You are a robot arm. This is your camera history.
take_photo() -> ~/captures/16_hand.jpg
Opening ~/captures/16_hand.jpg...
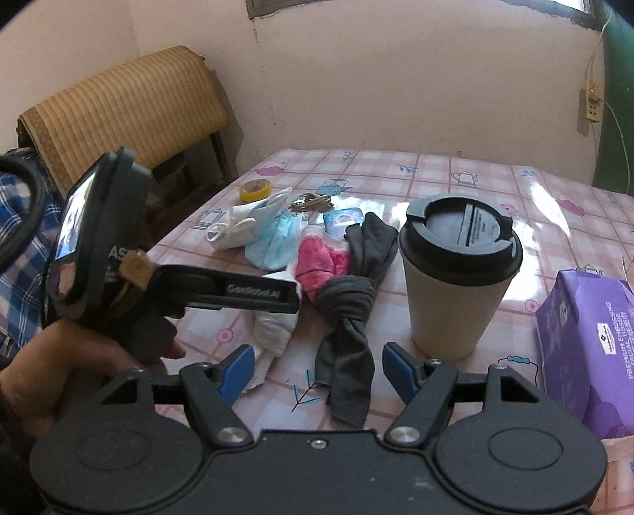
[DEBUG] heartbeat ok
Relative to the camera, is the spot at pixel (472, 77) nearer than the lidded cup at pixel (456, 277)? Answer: No
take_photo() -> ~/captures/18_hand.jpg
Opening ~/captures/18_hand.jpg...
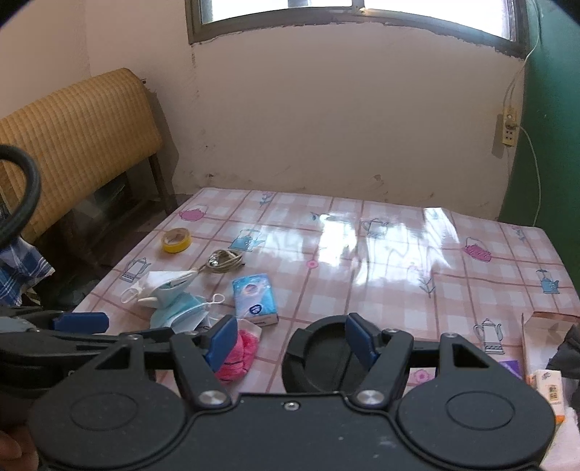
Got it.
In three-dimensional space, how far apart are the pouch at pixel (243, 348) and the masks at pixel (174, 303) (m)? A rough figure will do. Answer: 0.12 m
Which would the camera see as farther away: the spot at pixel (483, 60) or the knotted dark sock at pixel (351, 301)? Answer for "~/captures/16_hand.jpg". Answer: The spot at pixel (483, 60)
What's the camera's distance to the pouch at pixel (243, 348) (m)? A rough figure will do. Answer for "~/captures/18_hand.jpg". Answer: 0.30 m
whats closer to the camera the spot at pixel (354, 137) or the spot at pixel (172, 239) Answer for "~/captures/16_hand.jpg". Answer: The spot at pixel (172, 239)
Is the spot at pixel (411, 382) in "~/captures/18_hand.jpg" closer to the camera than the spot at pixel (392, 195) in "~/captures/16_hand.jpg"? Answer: Yes
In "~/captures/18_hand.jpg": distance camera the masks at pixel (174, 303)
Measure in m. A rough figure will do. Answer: 0.34 m
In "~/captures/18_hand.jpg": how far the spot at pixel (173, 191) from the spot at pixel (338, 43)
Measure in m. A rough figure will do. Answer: 1.16 m
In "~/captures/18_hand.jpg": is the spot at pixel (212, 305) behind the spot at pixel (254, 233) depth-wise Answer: No
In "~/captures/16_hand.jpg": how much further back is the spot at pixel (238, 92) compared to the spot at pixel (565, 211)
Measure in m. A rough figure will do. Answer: 0.80 m
